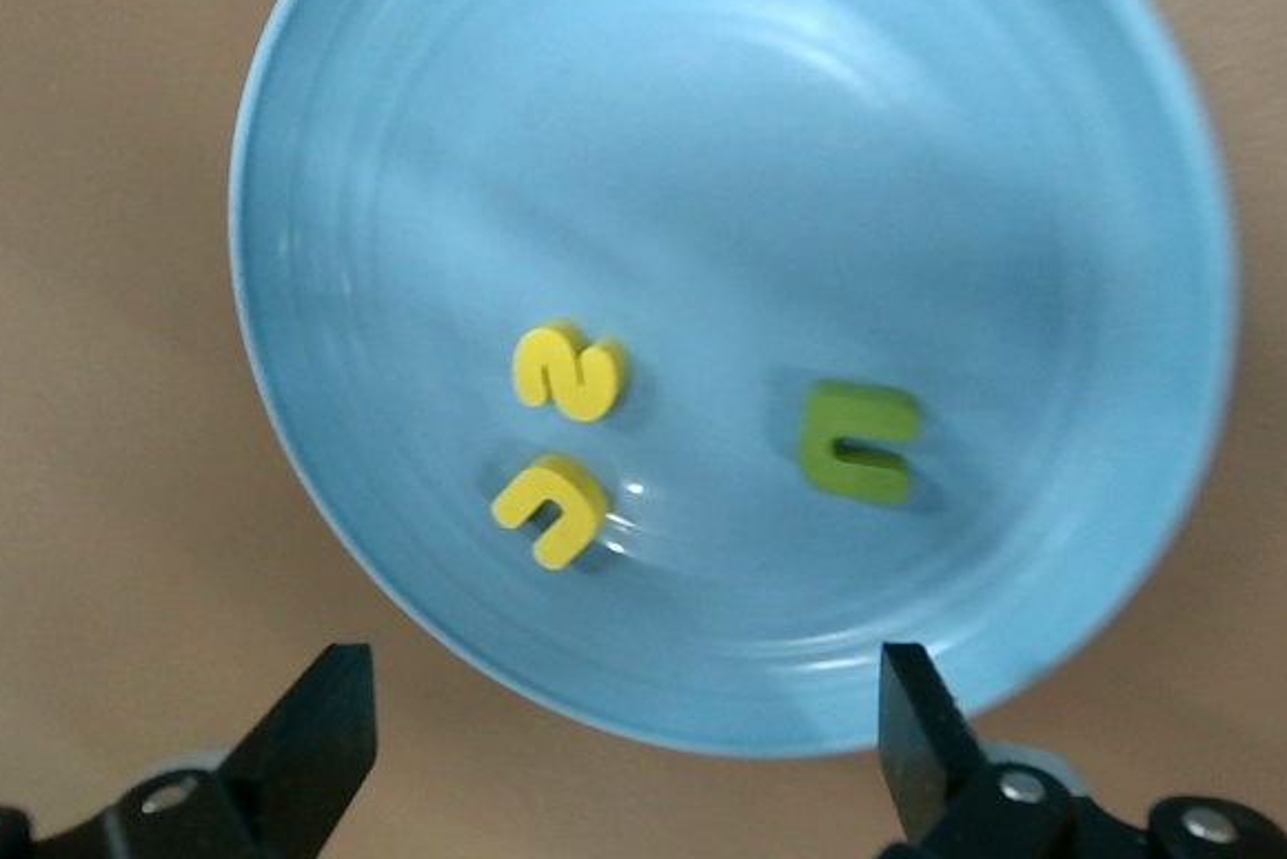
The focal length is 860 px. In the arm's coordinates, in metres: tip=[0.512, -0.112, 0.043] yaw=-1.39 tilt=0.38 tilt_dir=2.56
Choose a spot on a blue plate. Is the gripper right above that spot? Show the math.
Blue plate: at (853, 127)
Spot straight below the gripper: (685, 542)
Error right in the picture ≈ 0.033 m
Error up in the picture ≈ 0.095 m
Picture right, in the arm's axes = (cos(yaw), sin(yaw)) = (cos(-1.39), sin(-1.39)) = (0.180, -0.984)
Picture up, in the arm's axes = (-sin(yaw), cos(yaw)) = (0.984, 0.180)
Move = error right · picture right + error up · picture up = 0.033 · (0.180, -0.984) + 0.095 · (0.984, 0.180) = (0.099, -0.015) m
New position = tip + move = (0.512, -0.112) + (0.099, -0.015) = (0.611, -0.127) m
Distance to move = √(0.099² + (-0.015)²) = 0.100 m
Lined up (within 0.02 m)? 0.100 ≥ 0.02, so no
